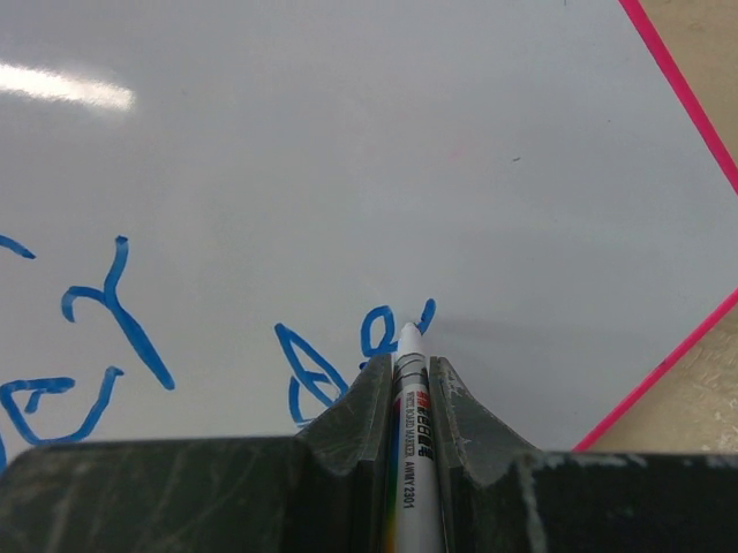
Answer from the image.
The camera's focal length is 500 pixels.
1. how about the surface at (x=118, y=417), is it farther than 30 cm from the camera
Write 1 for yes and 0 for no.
0
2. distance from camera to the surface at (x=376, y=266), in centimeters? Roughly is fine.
about 18 cm
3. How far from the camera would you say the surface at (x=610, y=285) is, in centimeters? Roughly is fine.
about 20 cm
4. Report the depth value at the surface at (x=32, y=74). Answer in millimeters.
about 151 mm
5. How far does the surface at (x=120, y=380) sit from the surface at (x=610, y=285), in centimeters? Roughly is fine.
about 19 cm
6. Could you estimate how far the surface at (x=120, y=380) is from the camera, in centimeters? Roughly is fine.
about 18 cm
